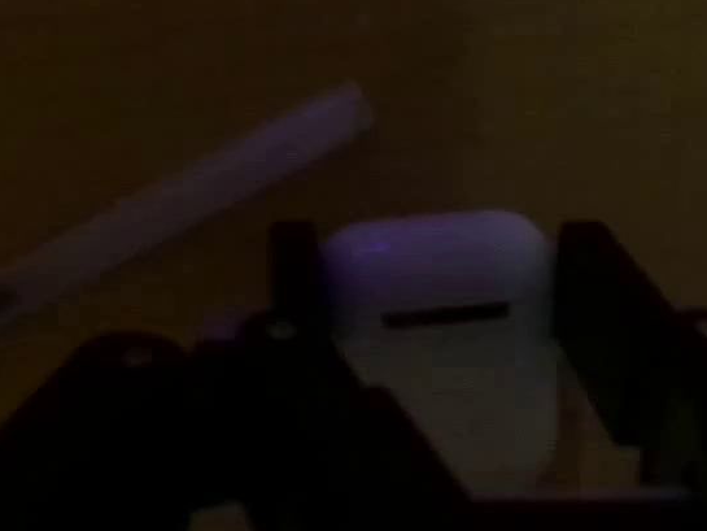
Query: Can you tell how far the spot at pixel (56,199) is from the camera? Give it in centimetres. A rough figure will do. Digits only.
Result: 17
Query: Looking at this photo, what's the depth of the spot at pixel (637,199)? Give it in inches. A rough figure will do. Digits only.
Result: 7
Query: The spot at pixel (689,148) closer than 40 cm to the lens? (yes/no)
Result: Yes
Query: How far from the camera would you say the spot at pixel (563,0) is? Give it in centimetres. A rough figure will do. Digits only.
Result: 18
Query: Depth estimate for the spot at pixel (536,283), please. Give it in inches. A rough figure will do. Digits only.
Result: 7
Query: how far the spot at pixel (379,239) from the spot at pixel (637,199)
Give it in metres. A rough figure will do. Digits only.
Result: 0.06
